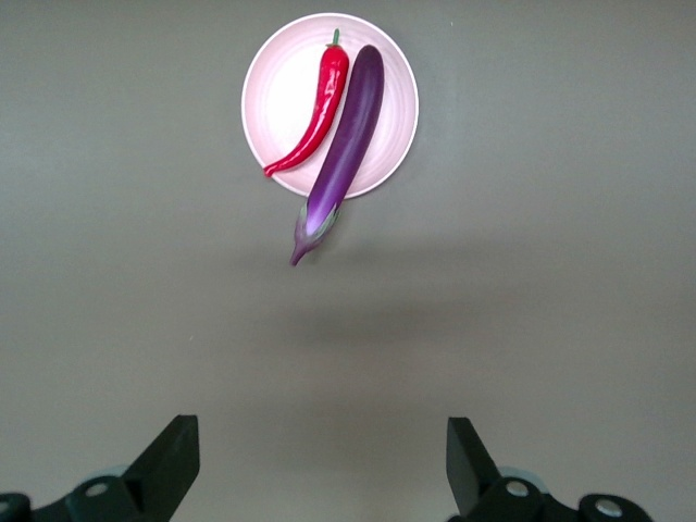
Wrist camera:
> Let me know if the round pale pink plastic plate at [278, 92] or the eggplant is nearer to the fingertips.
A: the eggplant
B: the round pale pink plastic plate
A: the eggplant
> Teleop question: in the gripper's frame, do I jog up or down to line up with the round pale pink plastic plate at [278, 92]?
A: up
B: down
A: up
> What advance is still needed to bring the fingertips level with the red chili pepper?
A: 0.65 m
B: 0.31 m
B: 0.31 m
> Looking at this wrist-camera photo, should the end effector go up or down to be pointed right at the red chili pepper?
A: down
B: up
B: up
